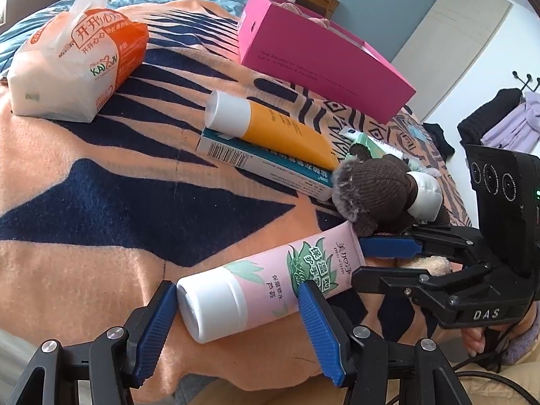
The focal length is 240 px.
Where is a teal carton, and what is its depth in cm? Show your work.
Pixel: (261, 159)
Edges: (262, 177), (271, 151)
Size in pixels = sqrt((271 - 262)**2 + (177 - 151)**2) = 28 px
True size ~ 2.2 cm
Distance = focal length * true size / size in pixels = 240 * 2.2 / 28 = 18.9 cm
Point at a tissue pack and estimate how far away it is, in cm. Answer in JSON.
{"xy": [80, 63], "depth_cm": 11.6}
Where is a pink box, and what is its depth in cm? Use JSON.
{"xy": [316, 51], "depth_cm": 26.4}
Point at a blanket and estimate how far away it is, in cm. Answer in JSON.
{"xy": [60, 260], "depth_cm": 10.4}
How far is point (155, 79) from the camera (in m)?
0.212
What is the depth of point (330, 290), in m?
0.139
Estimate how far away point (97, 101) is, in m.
0.145
